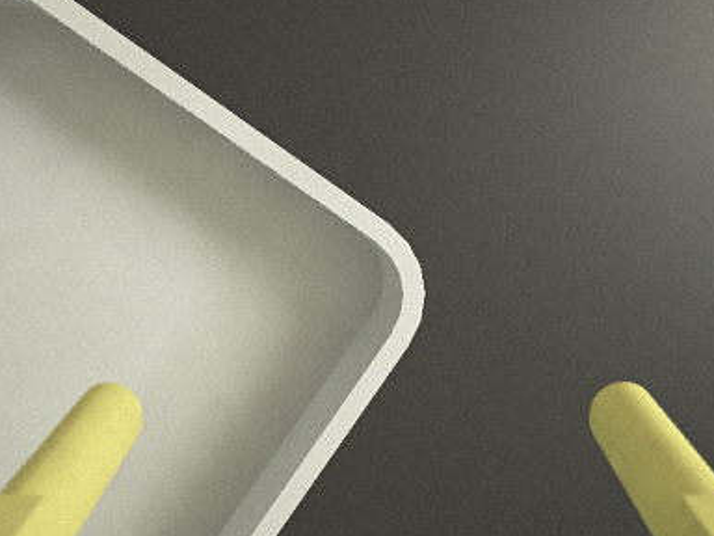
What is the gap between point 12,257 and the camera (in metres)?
0.251

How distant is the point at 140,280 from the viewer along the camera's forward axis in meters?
0.258

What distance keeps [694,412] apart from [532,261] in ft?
0.310

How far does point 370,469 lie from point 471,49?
161mm

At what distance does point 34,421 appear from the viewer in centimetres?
25.9

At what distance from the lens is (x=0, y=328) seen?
253 millimetres

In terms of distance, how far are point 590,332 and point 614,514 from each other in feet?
0.252

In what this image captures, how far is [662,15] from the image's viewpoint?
274mm

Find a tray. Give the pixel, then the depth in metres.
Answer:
(52, 274), 0.253 metres

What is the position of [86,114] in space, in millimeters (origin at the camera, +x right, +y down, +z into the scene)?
(-90, -51, 248)

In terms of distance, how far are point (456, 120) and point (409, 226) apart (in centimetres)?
4.2

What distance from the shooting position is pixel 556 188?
27.8 centimetres

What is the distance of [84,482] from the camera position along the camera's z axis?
0.103 meters

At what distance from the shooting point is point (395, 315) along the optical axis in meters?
0.241

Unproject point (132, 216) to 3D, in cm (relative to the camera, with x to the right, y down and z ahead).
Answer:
(-7.7, -1.8, 25.4)
